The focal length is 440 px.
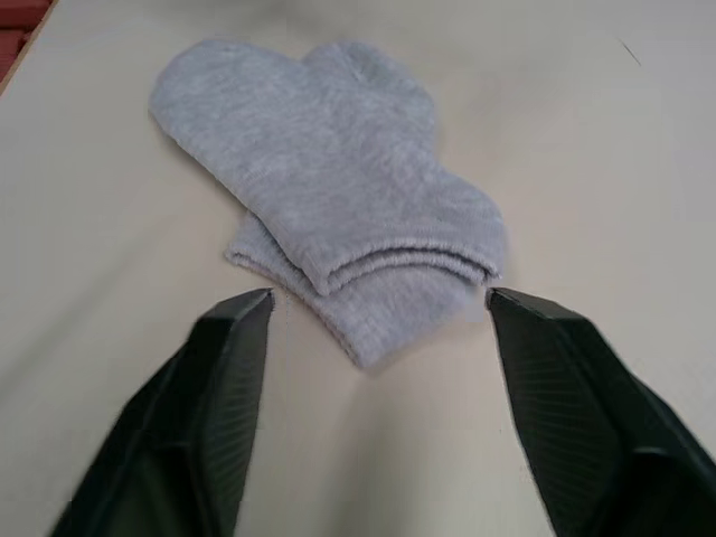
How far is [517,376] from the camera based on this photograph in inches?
3.44

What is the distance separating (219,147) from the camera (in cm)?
20.2

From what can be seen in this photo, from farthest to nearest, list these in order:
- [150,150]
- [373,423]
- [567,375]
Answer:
1. [150,150]
2. [373,423]
3. [567,375]

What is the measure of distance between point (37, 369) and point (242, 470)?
10.1cm

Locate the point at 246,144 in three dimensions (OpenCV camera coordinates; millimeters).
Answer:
(-53, -57, 204)

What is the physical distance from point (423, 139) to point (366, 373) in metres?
0.13

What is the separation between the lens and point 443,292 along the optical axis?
6.49 inches

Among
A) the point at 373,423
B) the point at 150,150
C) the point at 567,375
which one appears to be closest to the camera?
the point at 567,375

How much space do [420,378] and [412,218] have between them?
67 mm

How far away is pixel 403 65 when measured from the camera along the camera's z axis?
26.7cm

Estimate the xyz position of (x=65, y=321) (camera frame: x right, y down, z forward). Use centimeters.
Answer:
(-9.9, 1.9, 14.5)

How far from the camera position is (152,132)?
204mm

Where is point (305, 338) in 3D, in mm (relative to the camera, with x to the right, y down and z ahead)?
(-19, 25, 152)

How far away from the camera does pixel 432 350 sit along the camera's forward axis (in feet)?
0.50

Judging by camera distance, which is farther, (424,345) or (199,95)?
(199,95)

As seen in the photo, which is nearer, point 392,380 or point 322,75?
point 392,380

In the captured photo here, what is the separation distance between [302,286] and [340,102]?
0.392ft

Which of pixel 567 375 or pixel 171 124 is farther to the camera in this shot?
pixel 171 124

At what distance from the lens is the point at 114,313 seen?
5.85 inches

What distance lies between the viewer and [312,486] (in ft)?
0.41

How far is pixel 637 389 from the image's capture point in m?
0.06

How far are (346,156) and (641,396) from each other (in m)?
0.17

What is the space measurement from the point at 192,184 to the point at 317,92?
91mm
